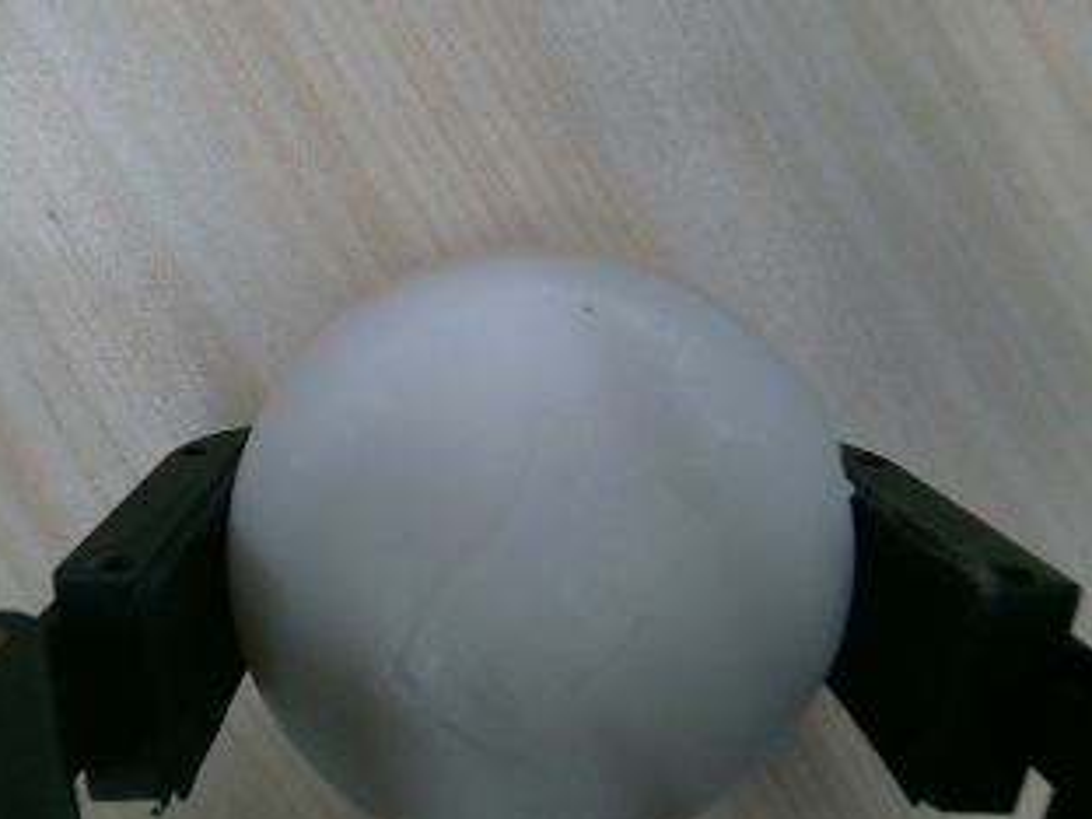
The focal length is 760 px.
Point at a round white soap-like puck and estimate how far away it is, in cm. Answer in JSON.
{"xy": [540, 533], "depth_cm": 6.7}
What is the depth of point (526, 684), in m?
0.068
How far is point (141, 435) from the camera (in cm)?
10.8
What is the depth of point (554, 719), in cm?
6.8
